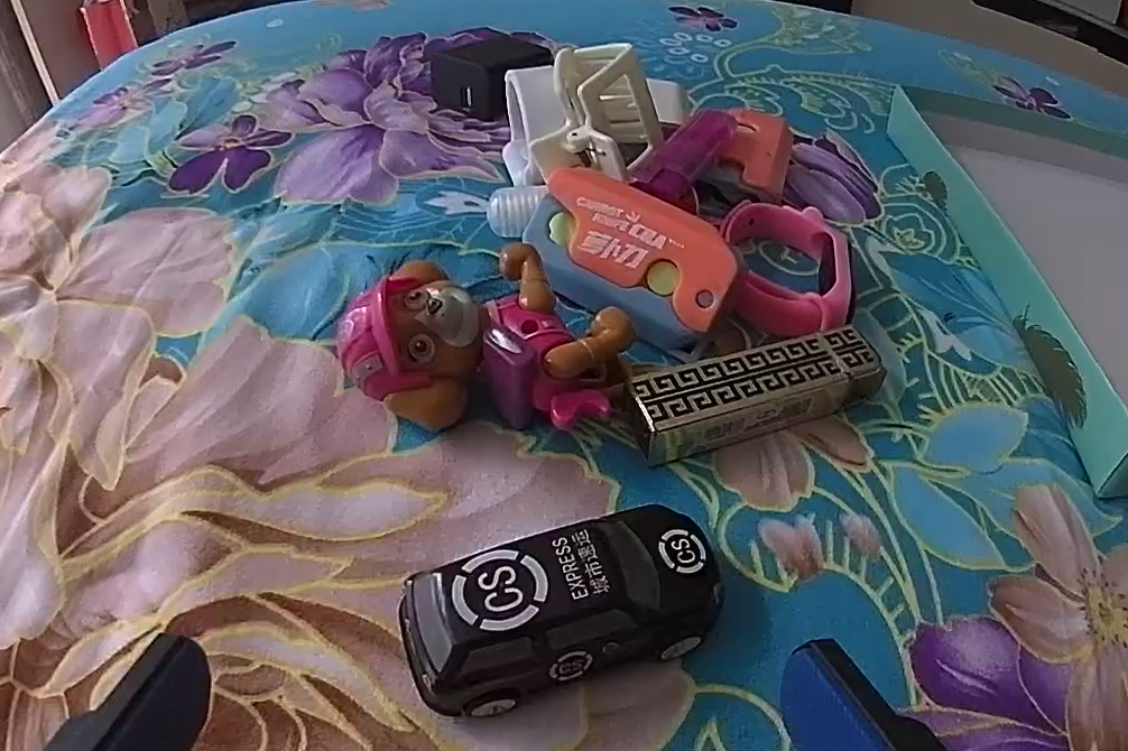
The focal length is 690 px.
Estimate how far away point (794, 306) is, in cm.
19.5
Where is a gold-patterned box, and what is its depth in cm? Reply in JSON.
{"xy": [757, 393], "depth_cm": 17.5}
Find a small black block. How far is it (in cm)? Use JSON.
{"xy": [483, 75], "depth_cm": 29.5}
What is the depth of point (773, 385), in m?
0.176
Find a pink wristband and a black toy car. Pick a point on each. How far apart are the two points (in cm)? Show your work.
Pink wristband: at (796, 270), depth ≈ 22.7 cm
Black toy car: at (562, 606), depth ≈ 13.0 cm
Offset across the image ≈ 13.5 cm
Depth offset = 22.7 - 13.0 = 9.7 cm
Straight-line distance = sqrt(offset across the image^2 + depth offset^2) = sqrt(13.5^2 + 9.7^2) = 16.6 cm
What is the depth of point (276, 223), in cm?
26.0
